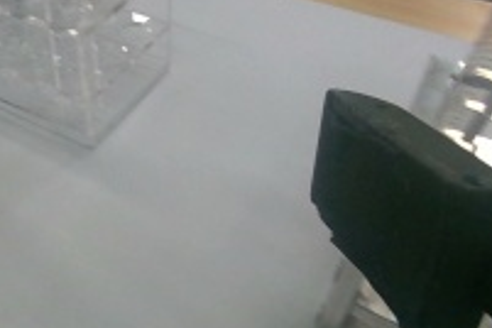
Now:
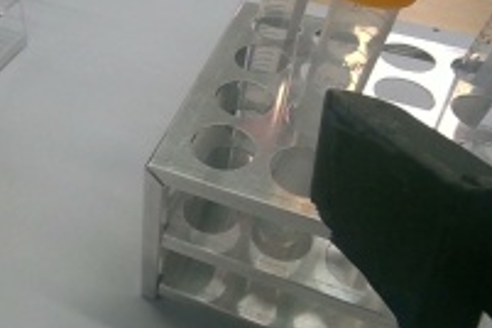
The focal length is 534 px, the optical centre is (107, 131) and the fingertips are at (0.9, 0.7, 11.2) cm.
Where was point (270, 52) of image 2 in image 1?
[466, 115]
